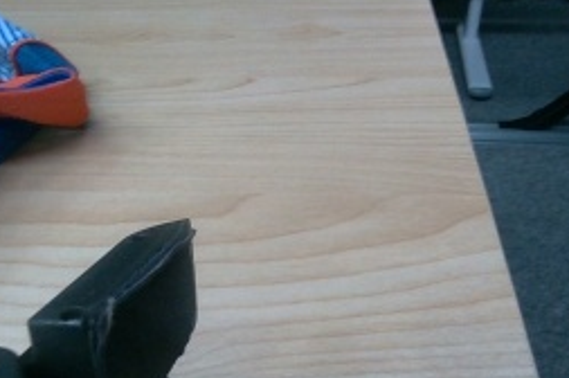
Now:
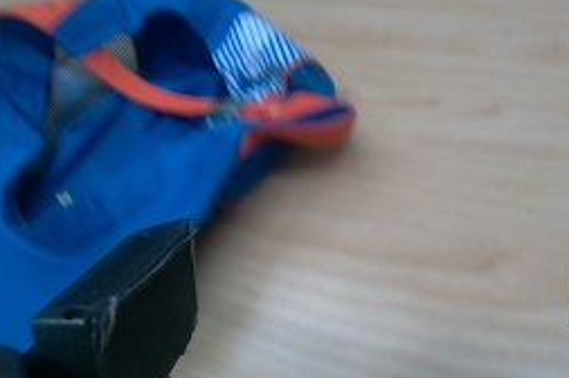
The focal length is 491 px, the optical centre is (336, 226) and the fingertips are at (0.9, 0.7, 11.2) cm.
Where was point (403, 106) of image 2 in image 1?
[157, 88]
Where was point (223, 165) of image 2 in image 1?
out of view
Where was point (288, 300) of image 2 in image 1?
[6, 280]
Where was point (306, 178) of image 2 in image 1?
[44, 162]
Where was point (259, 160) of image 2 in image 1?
out of view
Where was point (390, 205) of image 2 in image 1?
[134, 173]
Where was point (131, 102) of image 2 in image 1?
out of view
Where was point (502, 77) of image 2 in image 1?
[256, 55]
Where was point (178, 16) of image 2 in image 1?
out of view
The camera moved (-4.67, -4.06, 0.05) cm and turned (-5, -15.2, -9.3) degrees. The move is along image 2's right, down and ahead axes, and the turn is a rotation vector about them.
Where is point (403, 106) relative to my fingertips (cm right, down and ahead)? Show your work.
Same point in image 1: (157, 88)
Lens distortion: small
Corrected for the turn = (157, 88) rotated by (5, 15.2, 9.3) degrees = (318, 33)
Disparity in x = 318 - 403 = -85 px
Pixels from centre = 318 - 336 = -18 px
Depth = (focal length * move right - pixels from centre * move ahead) / disparity = (491 * (-4.67) - (-18) * 0.05) / (-85) = (-2292.97 - (-0.9)) / (-85) = -2292.07 / (-85) = 27.0 cm
Right of the camera = (x - centre x) * depth / focal length = (403 - 336) * 27.0 / 491 = 3.7 cm
Down from the camera = (y - centre y) * depth / focal length = (106 - 226) * 27.0 / 491 = -6.6 cm
Offset = (right, down, depth) - fingertips = (3.7, -6.6, 27.0) - (0.9, 0.7, 11.2) = (2.8, -7.3, 15.8) cm
Between the fingers? no
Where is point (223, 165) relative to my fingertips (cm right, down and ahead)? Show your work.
Same point in image 1: out of view, so can't triangulate
Depth by eye: about 18.1 cm
Right of the camera = (x - centre x) * depth / focal length = (223 - 336) * 18.1 / 491 = -4.2 cm
Down from the camera = (y - centre y) * depth / focal length = (165 - 226) * 18.1 / 491 = -2.2 cm
Offset = (right, down, depth) - fingertips = (-4.2, -2.2, 18.1) - (0.9, 0.7, 11.2) = (-5.1, -2.9, 6.9) cm
Between the fingers? no
